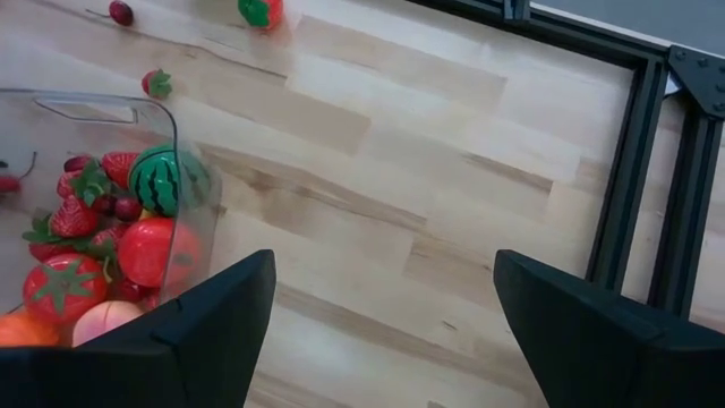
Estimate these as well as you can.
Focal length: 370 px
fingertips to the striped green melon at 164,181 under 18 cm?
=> No
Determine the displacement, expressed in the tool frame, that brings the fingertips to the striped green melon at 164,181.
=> Left: 16.7 cm, down: 3.2 cm, forward: 18.5 cm
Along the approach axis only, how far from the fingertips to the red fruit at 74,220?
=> 19.3 cm
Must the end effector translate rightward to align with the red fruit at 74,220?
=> No
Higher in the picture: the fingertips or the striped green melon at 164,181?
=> The striped green melon at 164,181
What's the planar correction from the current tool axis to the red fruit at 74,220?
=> Left: 25.7 cm, down: 6.9 cm
